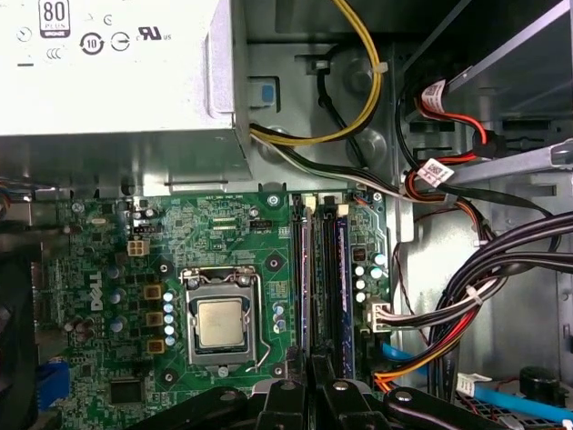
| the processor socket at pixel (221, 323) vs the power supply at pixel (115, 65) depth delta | 0.135 metres |
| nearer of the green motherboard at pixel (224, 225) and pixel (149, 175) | pixel (149, 175) |
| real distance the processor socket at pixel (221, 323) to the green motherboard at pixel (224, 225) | 0.066 metres |
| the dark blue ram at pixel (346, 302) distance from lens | 0.230 metres |
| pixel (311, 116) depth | 0.264 metres |
